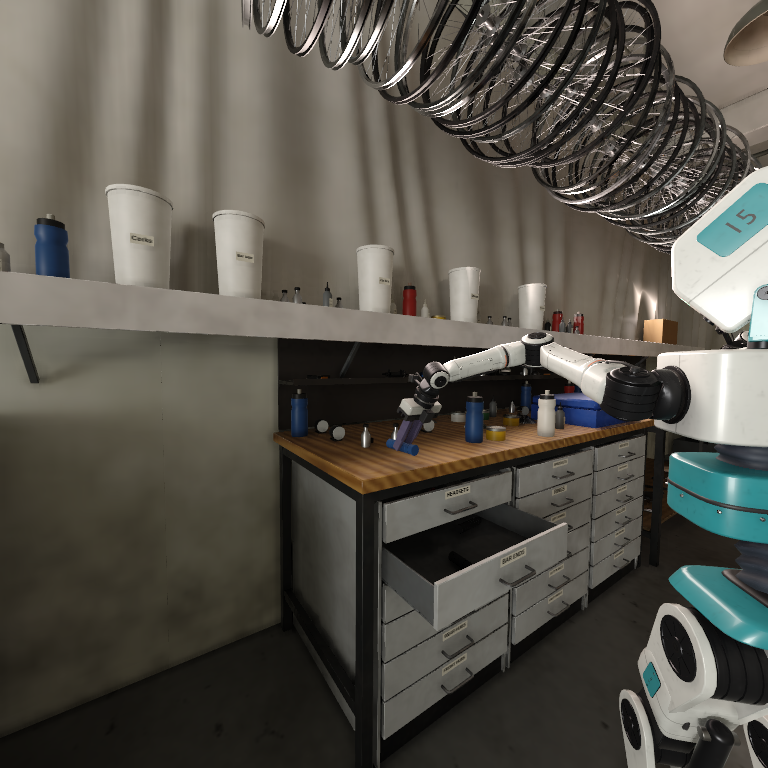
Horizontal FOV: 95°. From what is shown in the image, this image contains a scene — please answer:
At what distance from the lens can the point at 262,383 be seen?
1569 mm

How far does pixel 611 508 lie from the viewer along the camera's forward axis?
1.857 metres

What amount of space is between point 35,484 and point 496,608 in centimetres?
168.2

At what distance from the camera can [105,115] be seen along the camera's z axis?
3.915 feet

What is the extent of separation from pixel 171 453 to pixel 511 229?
2421mm

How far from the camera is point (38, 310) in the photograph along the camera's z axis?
920 mm

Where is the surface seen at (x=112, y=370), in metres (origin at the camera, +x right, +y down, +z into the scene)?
(-0.982, -0.049, 1.266)

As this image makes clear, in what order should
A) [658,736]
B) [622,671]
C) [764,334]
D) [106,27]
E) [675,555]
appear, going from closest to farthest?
1. [764,334]
2. [658,736]
3. [106,27]
4. [622,671]
5. [675,555]

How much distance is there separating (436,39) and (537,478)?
1871 mm

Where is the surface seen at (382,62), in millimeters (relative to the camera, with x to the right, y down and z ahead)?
(-8, -1616, 1759)

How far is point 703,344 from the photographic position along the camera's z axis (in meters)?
4.860

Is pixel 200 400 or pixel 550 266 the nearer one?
pixel 200 400

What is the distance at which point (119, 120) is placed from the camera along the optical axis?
47.46 inches

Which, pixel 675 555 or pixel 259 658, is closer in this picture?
pixel 259 658

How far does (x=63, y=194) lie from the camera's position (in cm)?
112.8

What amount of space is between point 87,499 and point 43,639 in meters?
0.478

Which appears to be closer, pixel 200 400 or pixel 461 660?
pixel 461 660

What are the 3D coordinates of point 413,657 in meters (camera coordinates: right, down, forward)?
(0.093, 0.863, 1.105)

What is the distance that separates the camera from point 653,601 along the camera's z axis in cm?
184.3

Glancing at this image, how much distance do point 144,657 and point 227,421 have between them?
954 mm

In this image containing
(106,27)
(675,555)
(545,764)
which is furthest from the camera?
(675,555)

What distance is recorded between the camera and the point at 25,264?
1067 mm

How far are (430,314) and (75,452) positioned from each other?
5.585 ft
